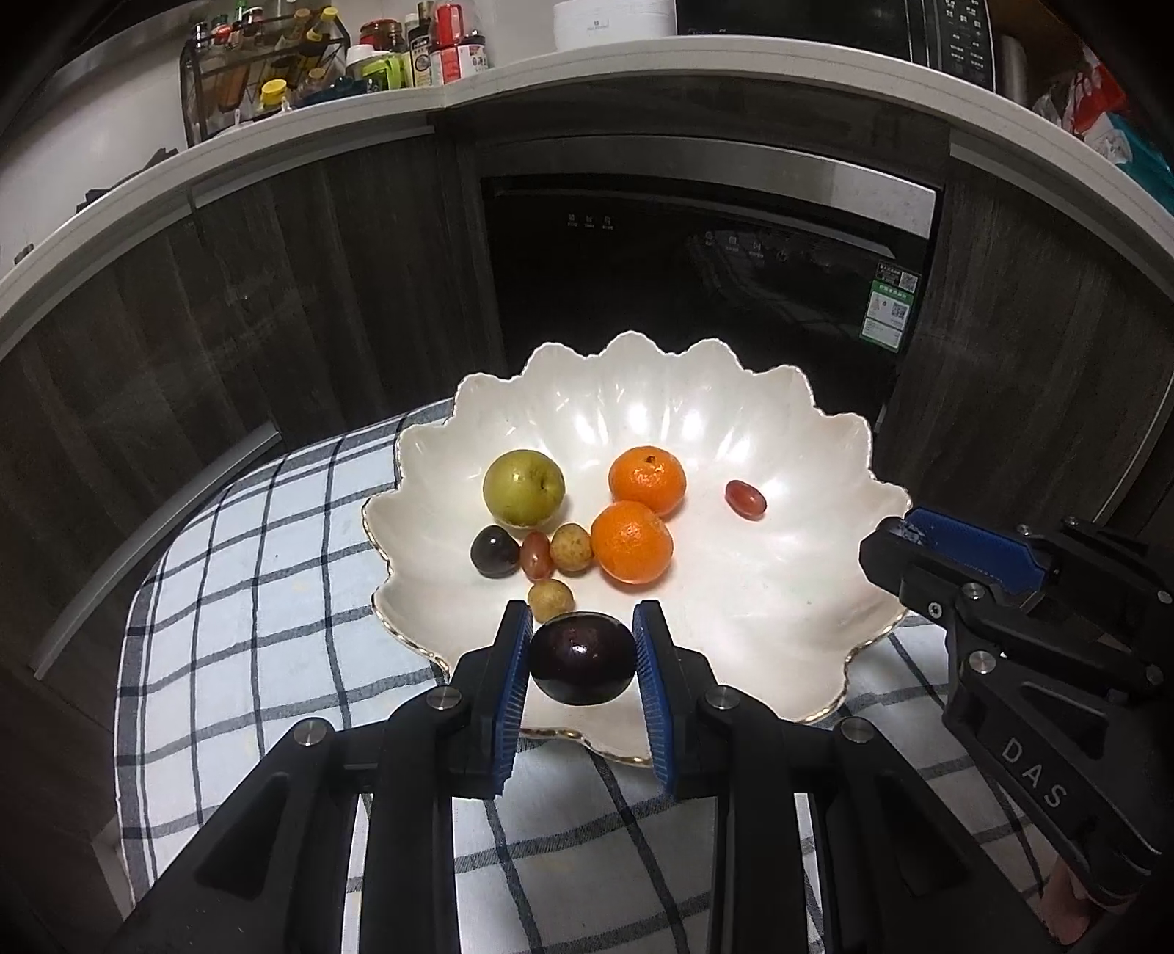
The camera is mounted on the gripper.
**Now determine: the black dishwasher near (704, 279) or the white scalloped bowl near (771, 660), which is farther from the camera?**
the black dishwasher

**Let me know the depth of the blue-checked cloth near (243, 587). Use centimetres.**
25.7 centimetres

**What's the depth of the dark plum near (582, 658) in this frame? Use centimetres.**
10.4 centimetres

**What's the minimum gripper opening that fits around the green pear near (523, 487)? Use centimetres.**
4.9 centimetres

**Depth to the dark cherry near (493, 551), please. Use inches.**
9.5 inches

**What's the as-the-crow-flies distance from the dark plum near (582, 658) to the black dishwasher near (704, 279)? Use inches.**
18.7 inches

